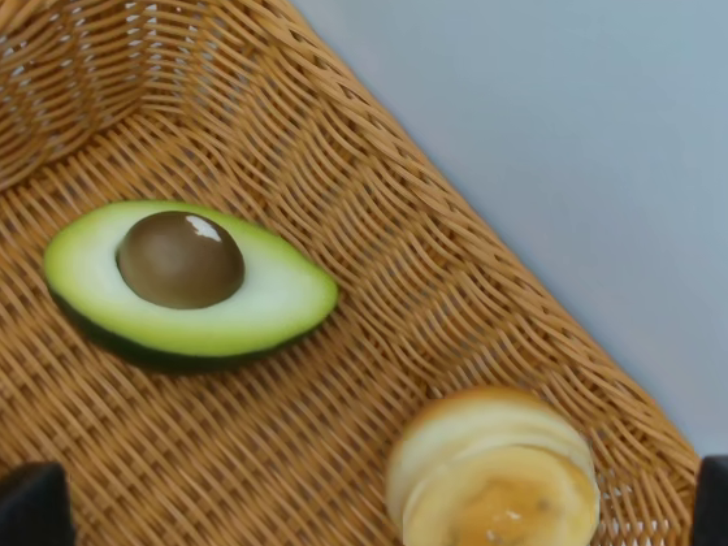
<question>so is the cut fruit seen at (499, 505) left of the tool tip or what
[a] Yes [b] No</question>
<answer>b</answer>
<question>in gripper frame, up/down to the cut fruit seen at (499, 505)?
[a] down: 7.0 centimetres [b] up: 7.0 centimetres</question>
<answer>a</answer>
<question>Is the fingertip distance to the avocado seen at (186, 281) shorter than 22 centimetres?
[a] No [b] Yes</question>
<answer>b</answer>
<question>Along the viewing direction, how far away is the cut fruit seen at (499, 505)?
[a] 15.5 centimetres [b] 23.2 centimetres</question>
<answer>b</answer>
